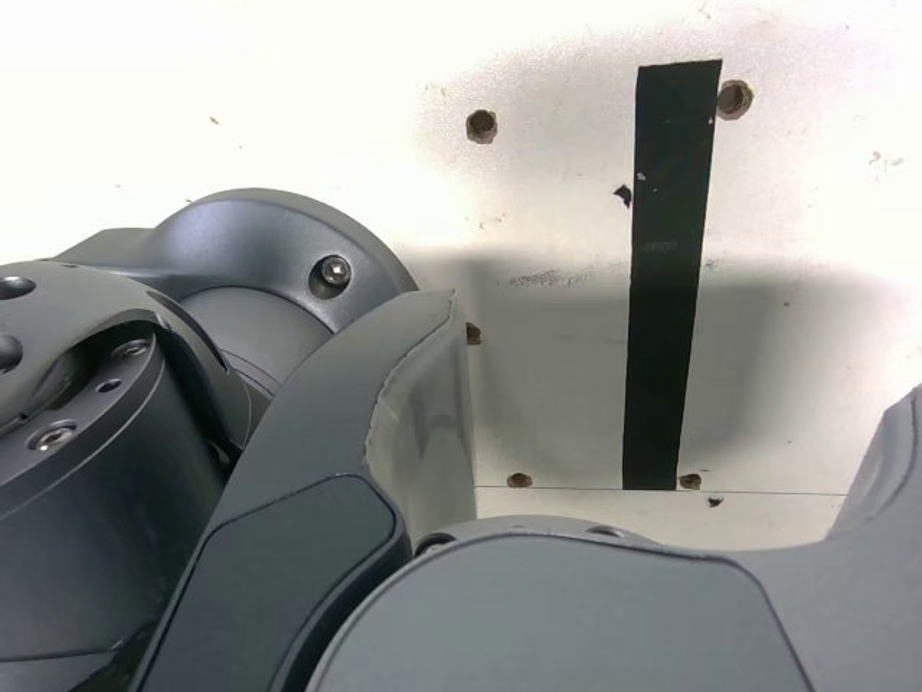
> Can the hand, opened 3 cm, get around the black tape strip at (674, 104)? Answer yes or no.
yes
